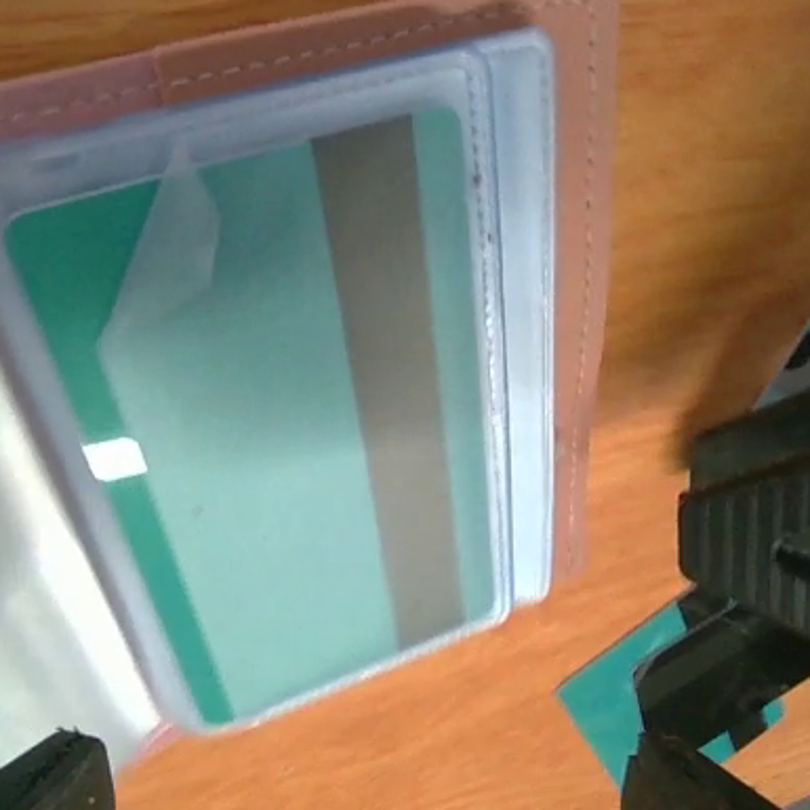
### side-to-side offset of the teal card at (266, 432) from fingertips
Seen from the wrist camera, the teal card at (266, 432) is offset from the fingertips by 0.014 m to the left.

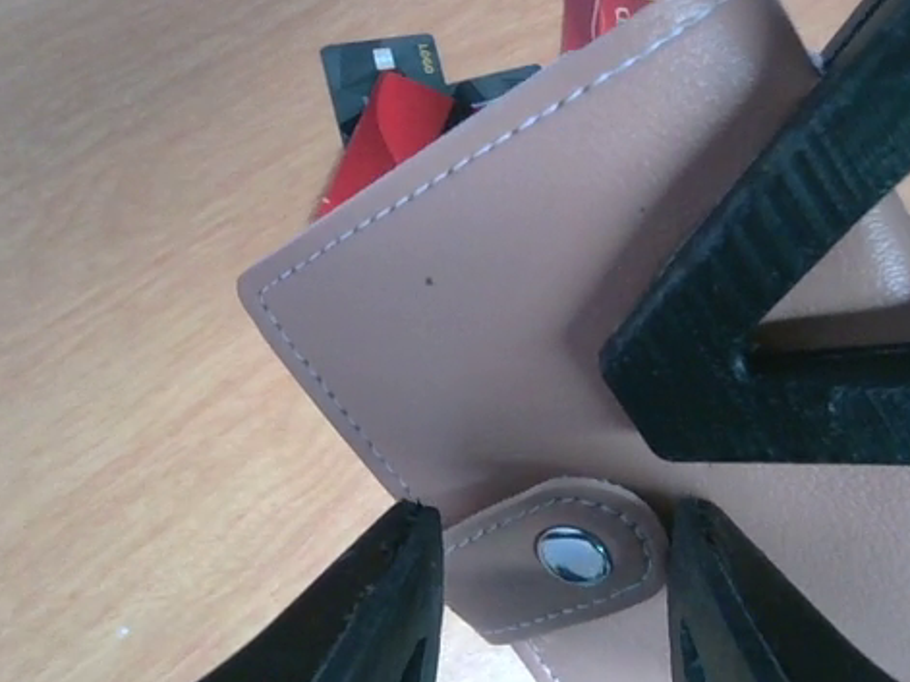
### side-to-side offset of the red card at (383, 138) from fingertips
Seen from the wrist camera, the red card at (383, 138) is offset from the fingertips by 0.083 m to the left.

